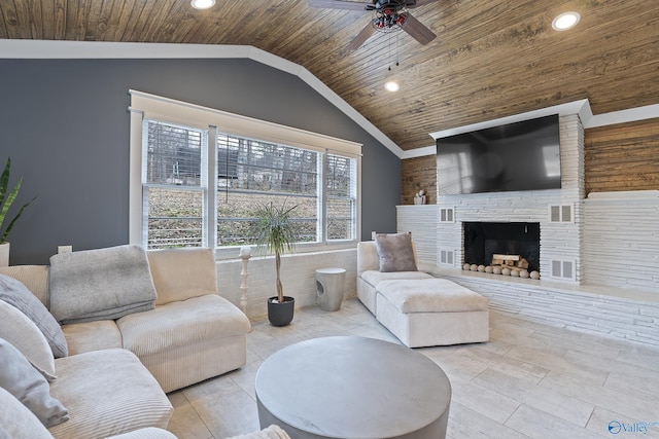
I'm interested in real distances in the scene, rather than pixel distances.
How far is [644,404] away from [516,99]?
330 centimetres

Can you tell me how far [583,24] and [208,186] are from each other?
4.00 meters

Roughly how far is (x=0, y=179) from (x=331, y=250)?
139 inches

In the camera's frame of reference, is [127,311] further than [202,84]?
No

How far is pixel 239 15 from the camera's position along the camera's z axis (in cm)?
304

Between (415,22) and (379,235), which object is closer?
(415,22)

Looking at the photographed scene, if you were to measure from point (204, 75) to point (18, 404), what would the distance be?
3463 millimetres

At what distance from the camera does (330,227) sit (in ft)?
15.8

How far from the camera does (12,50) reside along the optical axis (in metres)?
2.48

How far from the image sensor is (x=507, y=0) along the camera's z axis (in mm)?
2799

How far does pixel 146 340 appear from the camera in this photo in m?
2.04

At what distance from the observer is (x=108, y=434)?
120 cm

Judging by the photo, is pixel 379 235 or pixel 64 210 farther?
pixel 379 235

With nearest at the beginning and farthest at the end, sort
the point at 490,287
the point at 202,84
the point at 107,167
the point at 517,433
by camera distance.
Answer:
the point at 517,433 < the point at 107,167 < the point at 202,84 < the point at 490,287

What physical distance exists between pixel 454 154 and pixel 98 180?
4.47 meters

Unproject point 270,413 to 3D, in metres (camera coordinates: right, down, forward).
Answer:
(-0.25, 0.82, 1.31)

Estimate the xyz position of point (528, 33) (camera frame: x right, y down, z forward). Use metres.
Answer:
(1.95, -1.82, 3.05)

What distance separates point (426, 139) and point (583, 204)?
236 cm

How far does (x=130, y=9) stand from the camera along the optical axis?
252 centimetres

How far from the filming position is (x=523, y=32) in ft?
10.0

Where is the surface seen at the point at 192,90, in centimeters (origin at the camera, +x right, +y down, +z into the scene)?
(-150, -141, 341)

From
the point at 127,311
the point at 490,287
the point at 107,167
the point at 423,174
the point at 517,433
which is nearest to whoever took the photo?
the point at 517,433

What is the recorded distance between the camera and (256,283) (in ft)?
12.3
